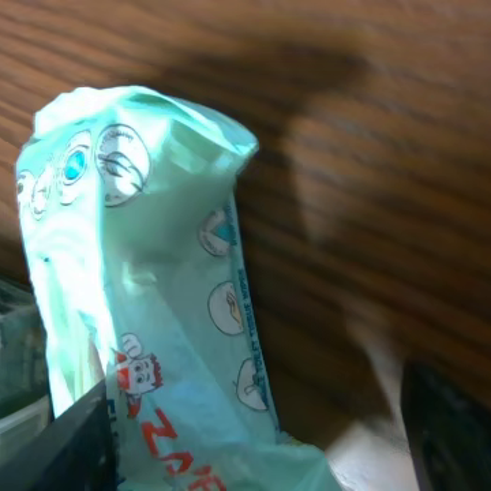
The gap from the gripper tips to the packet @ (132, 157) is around 5.7cm.
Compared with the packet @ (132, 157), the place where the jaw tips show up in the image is lower.
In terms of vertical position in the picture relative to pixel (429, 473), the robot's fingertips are further up.
